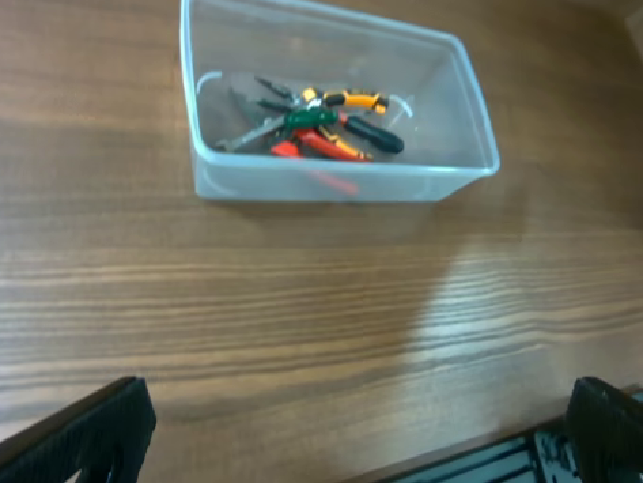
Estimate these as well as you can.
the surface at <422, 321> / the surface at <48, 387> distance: 33.0 cm
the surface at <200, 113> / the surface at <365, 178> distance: 18.4 cm
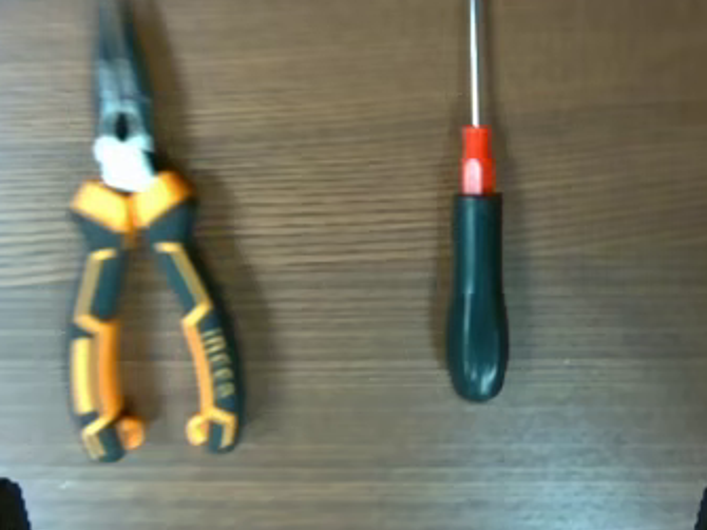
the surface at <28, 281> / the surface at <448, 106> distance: 16.8 cm
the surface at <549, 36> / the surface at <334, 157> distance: 8.8 cm
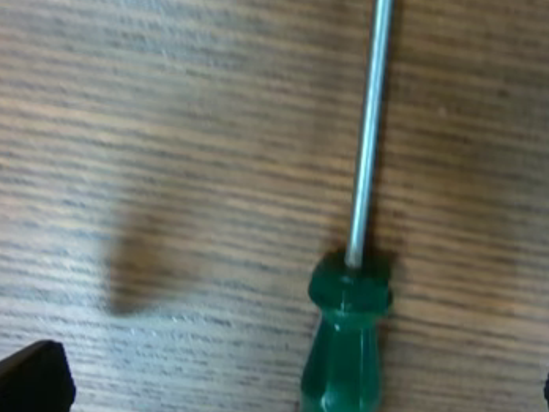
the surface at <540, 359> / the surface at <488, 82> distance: 6.3 cm
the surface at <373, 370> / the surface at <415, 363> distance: 1.9 cm
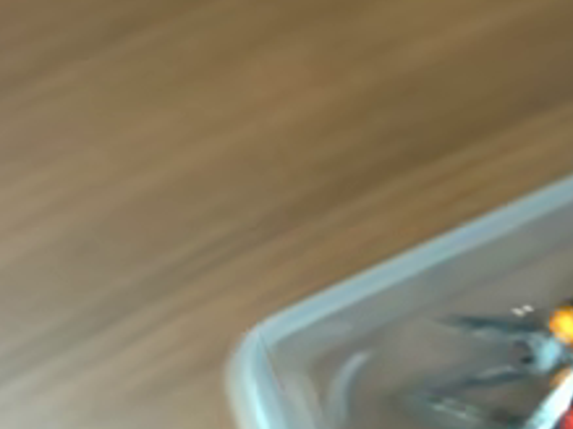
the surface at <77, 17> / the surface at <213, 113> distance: 9.6 cm
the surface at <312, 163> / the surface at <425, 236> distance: 7.0 cm
